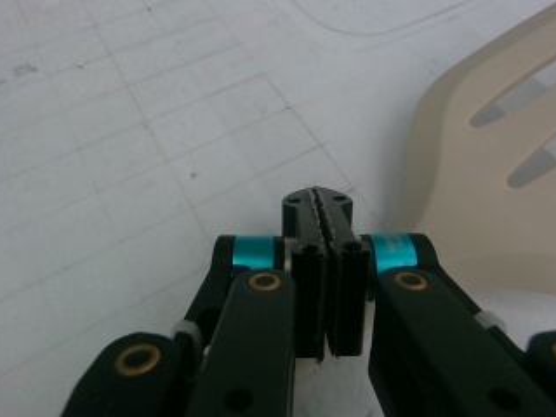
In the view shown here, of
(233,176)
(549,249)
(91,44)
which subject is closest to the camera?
(549,249)

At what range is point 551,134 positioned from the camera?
0.342 feet

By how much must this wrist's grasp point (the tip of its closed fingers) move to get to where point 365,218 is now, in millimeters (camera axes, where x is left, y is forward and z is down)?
(-19, 5, -3)

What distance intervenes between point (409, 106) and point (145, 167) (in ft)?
0.316

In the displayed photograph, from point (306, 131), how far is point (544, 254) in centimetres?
7.8

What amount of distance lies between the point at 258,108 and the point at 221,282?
8.1cm

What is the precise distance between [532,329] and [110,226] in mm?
122

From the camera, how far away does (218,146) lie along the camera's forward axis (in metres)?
0.128

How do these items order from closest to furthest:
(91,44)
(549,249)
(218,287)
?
(218,287)
(549,249)
(91,44)

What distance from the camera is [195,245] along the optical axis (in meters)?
0.111

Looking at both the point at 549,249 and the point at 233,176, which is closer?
the point at 549,249

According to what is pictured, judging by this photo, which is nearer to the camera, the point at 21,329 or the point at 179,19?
the point at 21,329

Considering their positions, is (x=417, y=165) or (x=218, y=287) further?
(x=417, y=165)

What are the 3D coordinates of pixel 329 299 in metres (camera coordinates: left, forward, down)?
(-0.010, 0.076, 0.018)

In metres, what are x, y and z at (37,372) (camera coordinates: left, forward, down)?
(0.061, 0.094, 0.041)

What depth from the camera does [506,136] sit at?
0.105 metres

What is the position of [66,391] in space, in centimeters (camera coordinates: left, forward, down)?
(5.2, 9.2, 4.5)

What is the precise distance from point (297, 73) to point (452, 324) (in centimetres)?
11.4

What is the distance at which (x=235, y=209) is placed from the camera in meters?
0.117

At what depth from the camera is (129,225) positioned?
0.372 feet

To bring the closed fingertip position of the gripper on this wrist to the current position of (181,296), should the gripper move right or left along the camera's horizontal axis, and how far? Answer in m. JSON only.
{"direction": "left", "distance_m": 0.034}

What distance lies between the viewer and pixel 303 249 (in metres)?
0.073

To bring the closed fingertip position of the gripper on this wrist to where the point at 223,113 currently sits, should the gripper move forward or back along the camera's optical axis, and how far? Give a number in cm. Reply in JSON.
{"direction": "forward", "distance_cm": 2.2}

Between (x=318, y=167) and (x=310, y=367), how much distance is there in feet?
0.202

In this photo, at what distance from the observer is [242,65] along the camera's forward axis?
146mm

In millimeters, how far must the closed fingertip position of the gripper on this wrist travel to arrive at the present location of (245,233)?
18

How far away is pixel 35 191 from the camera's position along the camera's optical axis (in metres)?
0.118
